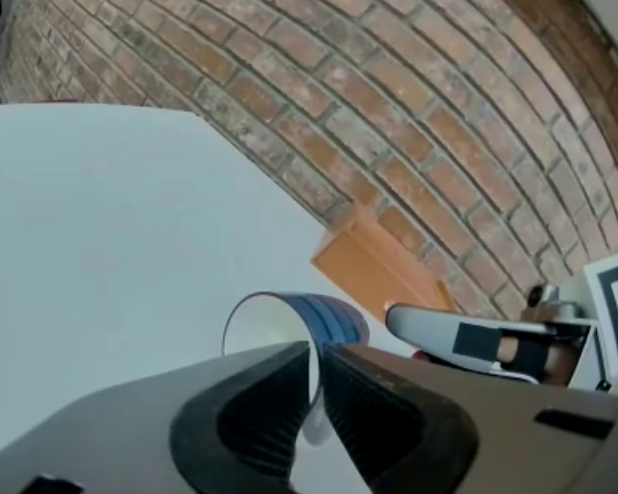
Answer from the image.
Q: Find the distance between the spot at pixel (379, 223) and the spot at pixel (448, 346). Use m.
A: 0.302 m
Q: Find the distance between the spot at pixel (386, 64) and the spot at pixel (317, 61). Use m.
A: 0.113 m
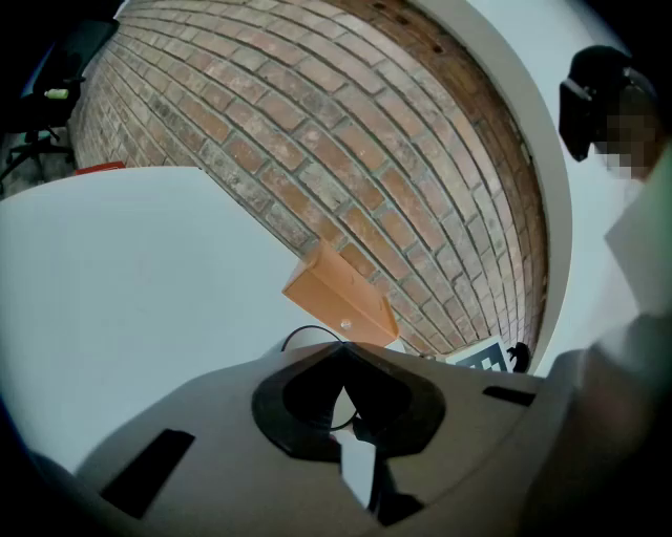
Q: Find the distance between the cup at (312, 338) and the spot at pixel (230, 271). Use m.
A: 0.158 m
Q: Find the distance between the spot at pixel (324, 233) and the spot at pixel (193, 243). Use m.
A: 0.247 m
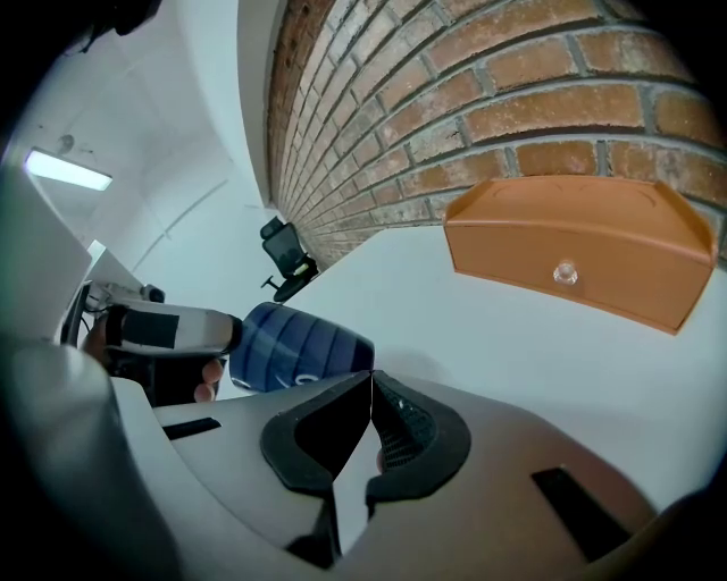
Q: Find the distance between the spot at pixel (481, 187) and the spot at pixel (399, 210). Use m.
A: 0.246 m
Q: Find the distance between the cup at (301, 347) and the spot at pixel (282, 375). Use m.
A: 0.020 m
